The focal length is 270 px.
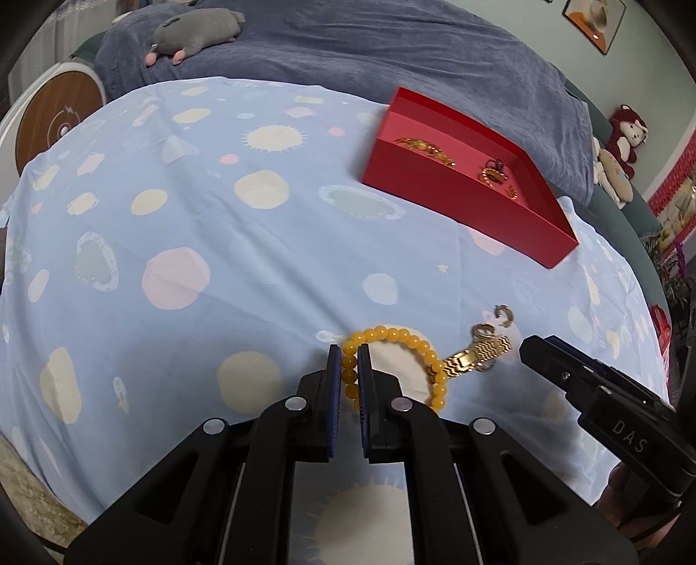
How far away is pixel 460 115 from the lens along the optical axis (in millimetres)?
341

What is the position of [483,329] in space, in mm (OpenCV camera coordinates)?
(98, 34, 176)

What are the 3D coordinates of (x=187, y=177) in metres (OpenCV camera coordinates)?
(-0.138, -0.090, 0.187)

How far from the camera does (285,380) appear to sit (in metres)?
0.128

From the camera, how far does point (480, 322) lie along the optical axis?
181 millimetres

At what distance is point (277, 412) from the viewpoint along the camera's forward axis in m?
0.070

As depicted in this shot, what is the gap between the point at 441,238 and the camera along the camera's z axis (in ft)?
0.720

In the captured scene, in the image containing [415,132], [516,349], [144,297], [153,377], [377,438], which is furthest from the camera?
[415,132]

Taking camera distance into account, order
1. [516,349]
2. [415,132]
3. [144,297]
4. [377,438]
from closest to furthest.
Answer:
1. [377,438]
2. [144,297]
3. [516,349]
4. [415,132]

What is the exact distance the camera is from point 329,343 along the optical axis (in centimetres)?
14.6

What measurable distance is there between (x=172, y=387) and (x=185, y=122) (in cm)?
30.3

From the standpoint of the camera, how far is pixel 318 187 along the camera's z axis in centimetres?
21.7

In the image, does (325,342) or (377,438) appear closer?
(377,438)

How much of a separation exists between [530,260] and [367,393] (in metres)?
0.259

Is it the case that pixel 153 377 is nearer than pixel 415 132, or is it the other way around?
pixel 153 377

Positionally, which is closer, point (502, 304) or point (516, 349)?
point (516, 349)

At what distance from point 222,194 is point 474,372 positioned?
227mm

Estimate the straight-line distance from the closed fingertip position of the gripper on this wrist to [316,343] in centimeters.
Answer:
2.2

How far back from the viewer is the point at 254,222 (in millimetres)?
179

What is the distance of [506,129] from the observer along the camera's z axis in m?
0.779

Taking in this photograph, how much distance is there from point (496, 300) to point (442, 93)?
928mm

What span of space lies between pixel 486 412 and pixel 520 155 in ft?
1.391

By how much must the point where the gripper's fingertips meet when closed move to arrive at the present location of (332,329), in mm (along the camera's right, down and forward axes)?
(-9, -8, 21)

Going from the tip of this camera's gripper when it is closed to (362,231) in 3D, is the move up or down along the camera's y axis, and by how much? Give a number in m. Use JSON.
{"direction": "up", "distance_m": 0.073}

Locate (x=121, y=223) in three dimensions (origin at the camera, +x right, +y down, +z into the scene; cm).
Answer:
(-17.7, -4.6, 14.9)

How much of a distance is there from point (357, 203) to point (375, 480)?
0.199 meters

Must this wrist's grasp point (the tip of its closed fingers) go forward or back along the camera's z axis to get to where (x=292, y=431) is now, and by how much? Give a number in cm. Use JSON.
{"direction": "back", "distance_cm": 6.4}
